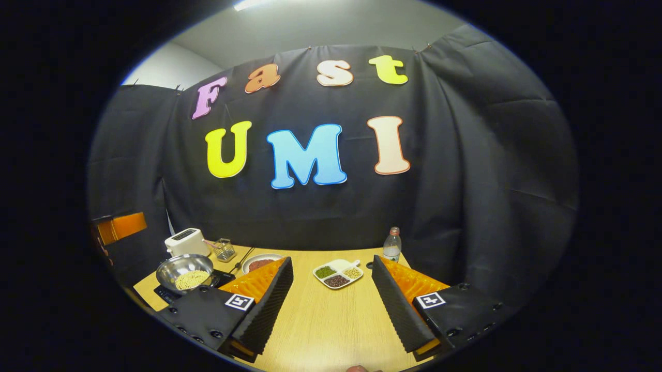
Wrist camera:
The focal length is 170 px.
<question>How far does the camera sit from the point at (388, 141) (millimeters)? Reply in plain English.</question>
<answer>The camera is separated from the point at (388, 141) by 709mm.</answer>
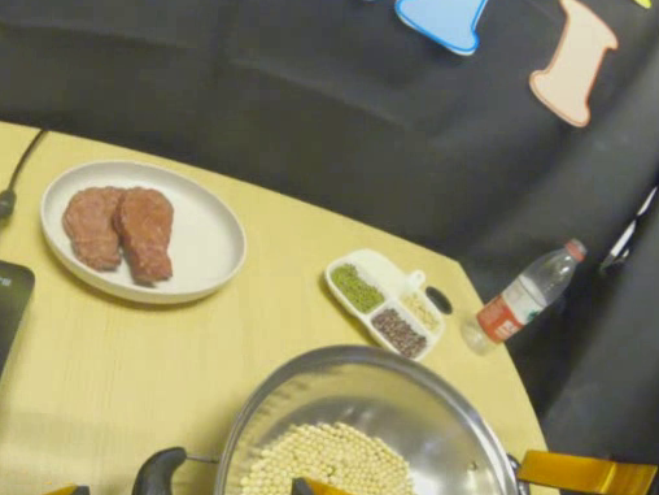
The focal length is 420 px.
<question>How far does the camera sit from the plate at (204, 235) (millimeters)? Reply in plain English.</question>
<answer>The camera is separated from the plate at (204, 235) by 441mm.</answer>
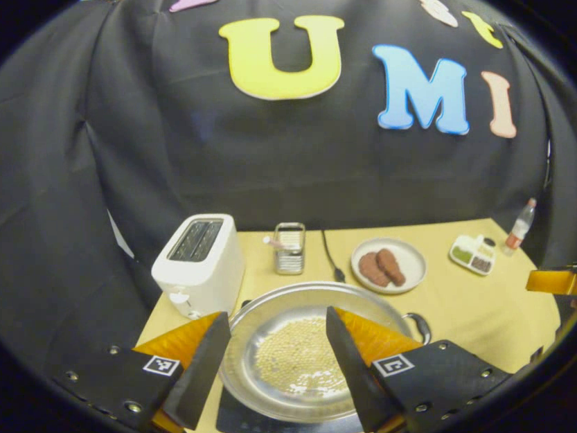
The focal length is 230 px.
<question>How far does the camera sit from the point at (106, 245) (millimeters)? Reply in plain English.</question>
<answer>The camera is separated from the point at (106, 245) by 626mm.</answer>
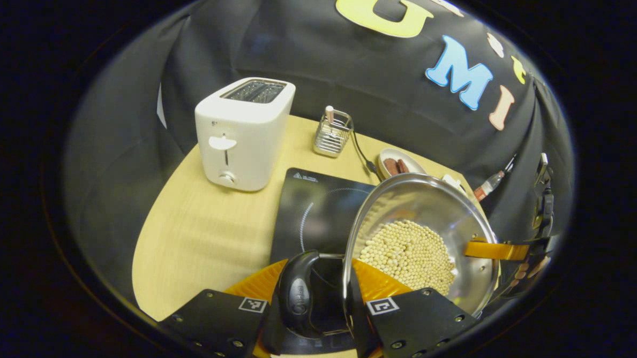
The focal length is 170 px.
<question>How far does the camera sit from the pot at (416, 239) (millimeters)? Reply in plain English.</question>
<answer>The camera is separated from the pot at (416, 239) by 211mm.</answer>
